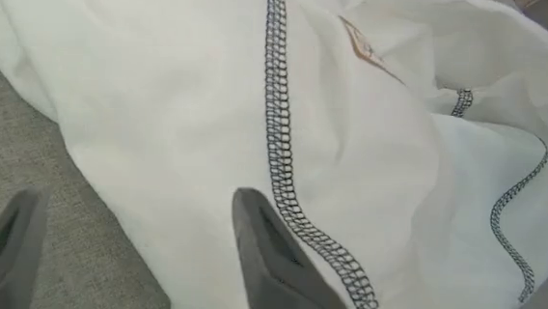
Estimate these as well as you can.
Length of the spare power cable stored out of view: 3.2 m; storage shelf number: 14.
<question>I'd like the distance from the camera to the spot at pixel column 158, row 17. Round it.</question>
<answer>15 cm.</answer>
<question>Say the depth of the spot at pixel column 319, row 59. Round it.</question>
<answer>17 cm.</answer>
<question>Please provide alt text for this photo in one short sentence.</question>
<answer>White fabric with dark overlocked seams lies on a grey woven surface, with dark gripper fingers in the foreground.</answer>
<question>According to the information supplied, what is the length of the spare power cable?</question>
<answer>3.2 m</answer>
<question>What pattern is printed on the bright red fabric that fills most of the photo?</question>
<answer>The fabric that fills most of the photo is white rather than red.</answer>
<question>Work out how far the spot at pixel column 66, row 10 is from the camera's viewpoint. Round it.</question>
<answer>13 cm.</answer>
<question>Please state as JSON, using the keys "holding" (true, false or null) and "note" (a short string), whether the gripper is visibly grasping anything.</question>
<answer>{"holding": false, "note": "The fingers are apart with nothing visibly grasped between them; contact with the cloth cannot be confirmed."}</answer>
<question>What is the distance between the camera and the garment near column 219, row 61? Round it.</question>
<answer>15 cm.</answer>
